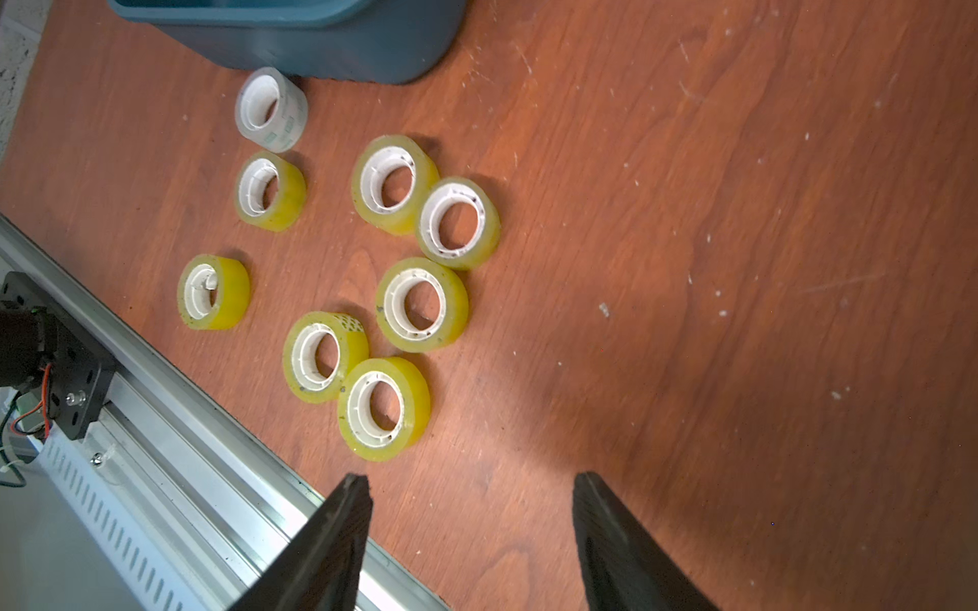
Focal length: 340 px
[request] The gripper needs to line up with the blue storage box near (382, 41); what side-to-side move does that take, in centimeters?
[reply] Just about 4.9 centimeters left.
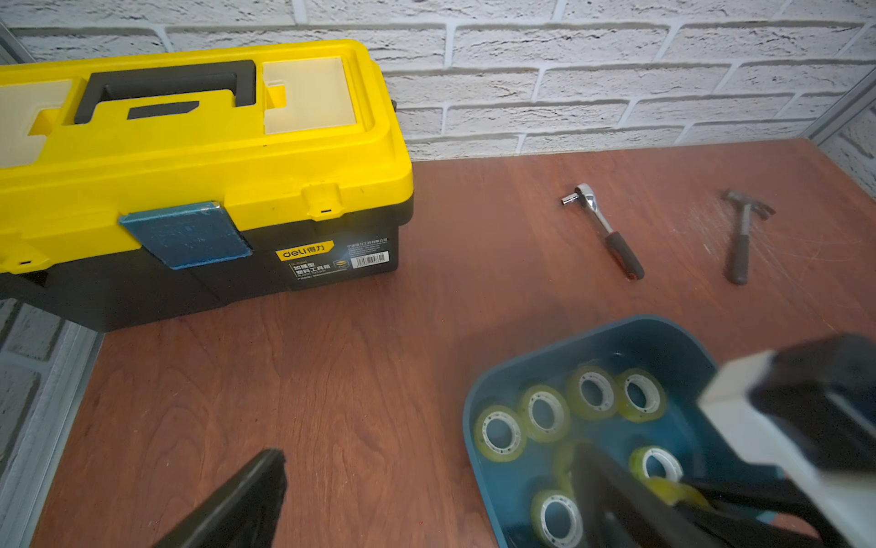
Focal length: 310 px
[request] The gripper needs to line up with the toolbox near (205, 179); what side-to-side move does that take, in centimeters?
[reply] Just about 16.0 centimeters left.
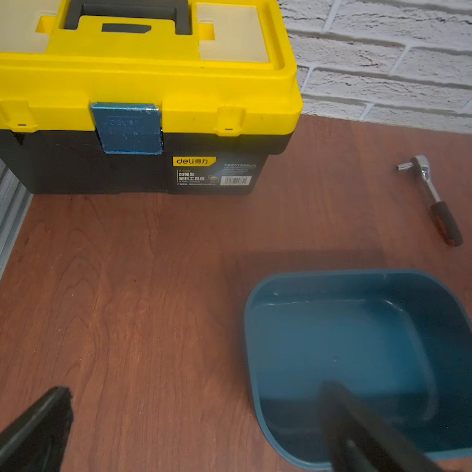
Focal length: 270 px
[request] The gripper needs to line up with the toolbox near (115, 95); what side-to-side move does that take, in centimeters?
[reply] Just about 8.0 centimeters left.
